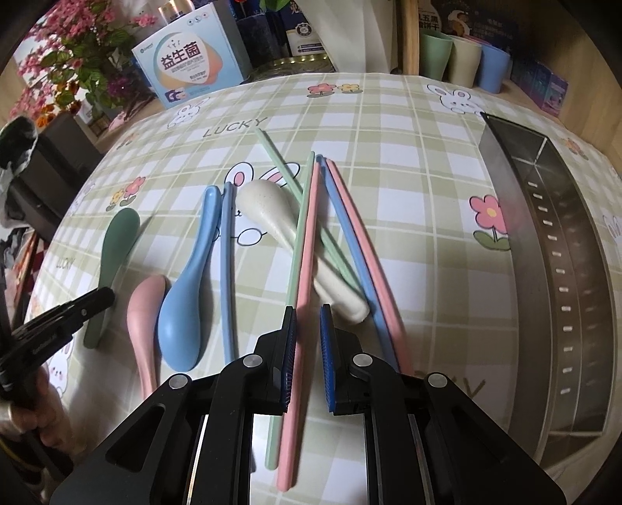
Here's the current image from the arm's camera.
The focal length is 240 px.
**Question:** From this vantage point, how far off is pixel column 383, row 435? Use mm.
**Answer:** ~45 mm

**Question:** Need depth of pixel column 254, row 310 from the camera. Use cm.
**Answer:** ~14.7 cm

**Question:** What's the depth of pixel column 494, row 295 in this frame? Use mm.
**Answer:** ~119 mm

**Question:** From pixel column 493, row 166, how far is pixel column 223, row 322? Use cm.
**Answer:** ~24.8 cm

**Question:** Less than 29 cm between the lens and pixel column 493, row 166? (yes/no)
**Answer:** yes

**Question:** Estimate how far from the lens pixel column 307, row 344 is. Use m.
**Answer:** ~0.131 m

